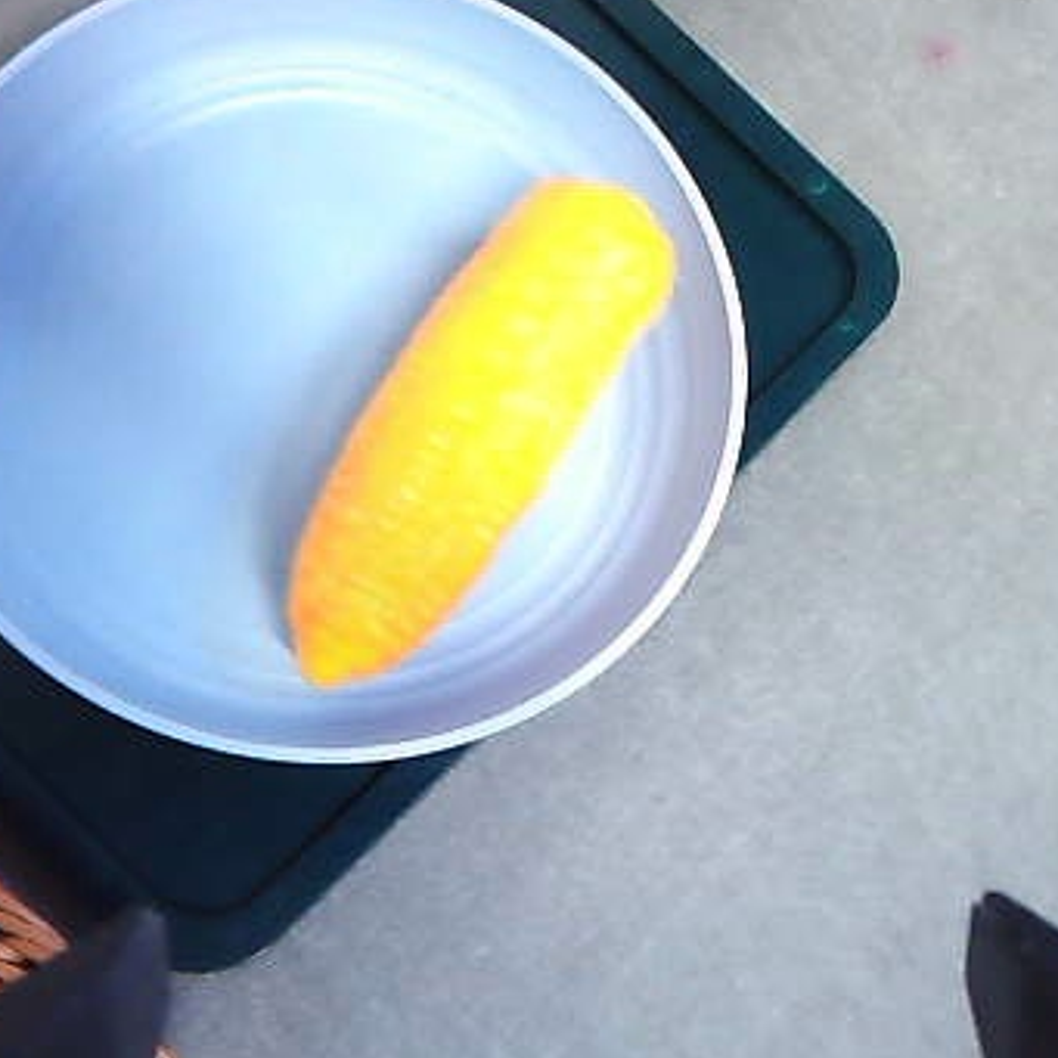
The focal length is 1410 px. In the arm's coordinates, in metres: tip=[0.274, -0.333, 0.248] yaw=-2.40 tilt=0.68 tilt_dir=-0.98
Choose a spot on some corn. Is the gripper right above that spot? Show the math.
Corn: at (482, 423)
Spot straight below the gripper: (472, 1013)
Gap right in the picture ~ -0.002 m
Gap up in the picture ~ 0.125 m
Picture right, in the arm's axes = (cos(yaw), sin(yaw)) = (cos(-2.40), sin(-2.40)) = (-0.737, -0.675)
Picture up, in the arm's axes = (-sin(yaw), cos(yaw)) = (0.675, -0.737)
Move = gap right * picture right + gap up * picture up = -0.002 * (-0.737, -0.675) + 0.125 * (0.675, -0.737) = (0.086, -0.091) m
Goal = tip + move = (0.274, -0.333) + (0.086, -0.091) = (0.360, -0.424) m
Length of the move = sqrt(0.086**2 + (-0.091)**2) = 0.125 m
Lined up (within 0.02 m)? 0.125 >= 0.02, so no
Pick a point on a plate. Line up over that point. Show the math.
Plate: at (144, 259)
Spot straight below the gripper: (472, 1013)
Gap right in the picture ~ -0.087 m
Gap up in the picture ~ 0.185 m
Picture right, in the arm's axes = (cos(yaw), sin(yaw)) = (cos(-2.40), sin(-2.40)) = (-0.737, -0.675)
Picture up, in the arm's axes = (-sin(yaw), cos(yaw)) = (0.675, -0.737)
Move = gap right * picture right + gap up * picture up = -0.087 * (-0.737, -0.675) + 0.185 * (0.675, -0.737) = (0.189, -0.078) m
Goal = tip + move = (0.274, -0.333) + (0.189, -0.078) = (0.463, -0.411) m
Length of the move = sqrt(0.189**2 + (-0.078)**2) = 0.204 m
Already lined up (within 0.02 m)? 0.204 >= 0.02, so no
